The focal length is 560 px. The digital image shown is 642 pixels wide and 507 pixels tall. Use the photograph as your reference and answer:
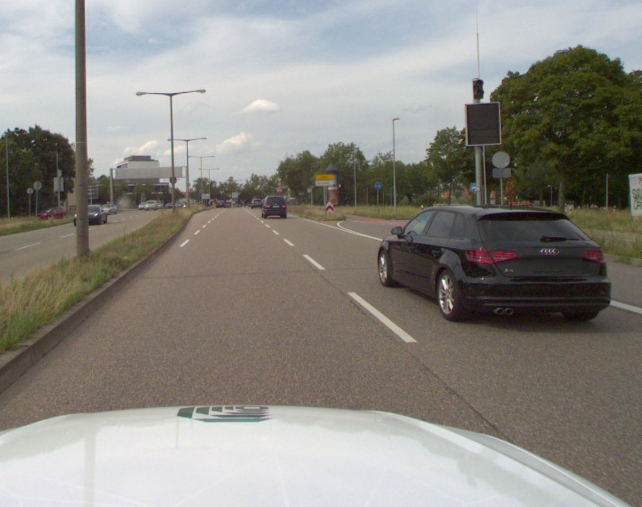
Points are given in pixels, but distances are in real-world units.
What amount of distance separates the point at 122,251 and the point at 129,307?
468cm

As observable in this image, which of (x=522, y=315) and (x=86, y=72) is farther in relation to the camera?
(x=86, y=72)

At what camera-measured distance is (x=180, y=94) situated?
42864 mm

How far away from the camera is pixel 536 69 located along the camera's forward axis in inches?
1715

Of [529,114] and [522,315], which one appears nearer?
[522,315]

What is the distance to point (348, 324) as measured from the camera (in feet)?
22.8

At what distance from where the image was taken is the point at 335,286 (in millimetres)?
9726

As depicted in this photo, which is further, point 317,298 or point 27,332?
point 317,298

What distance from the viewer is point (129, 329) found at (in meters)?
6.33

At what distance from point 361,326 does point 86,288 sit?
388cm

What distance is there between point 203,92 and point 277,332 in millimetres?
40036

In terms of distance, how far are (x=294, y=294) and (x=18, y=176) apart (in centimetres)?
6716

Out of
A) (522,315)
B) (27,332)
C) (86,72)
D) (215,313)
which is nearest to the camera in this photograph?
(27,332)

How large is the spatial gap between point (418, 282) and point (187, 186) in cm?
7094

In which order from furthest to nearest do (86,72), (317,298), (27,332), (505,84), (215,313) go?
(505,84), (86,72), (317,298), (215,313), (27,332)

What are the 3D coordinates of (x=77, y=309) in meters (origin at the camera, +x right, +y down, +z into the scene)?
(-3.00, 0.70, 6.49)

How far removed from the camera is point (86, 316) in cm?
676

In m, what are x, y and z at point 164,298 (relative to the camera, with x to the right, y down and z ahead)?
(-2.43, 0.68, 8.31)

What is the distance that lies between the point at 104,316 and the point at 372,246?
1180 centimetres

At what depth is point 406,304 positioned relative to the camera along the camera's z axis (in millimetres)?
8232

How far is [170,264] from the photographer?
12514mm

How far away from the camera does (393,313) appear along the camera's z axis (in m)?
7.62

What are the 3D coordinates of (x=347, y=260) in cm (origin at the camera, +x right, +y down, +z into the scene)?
(50, 13, 1391)
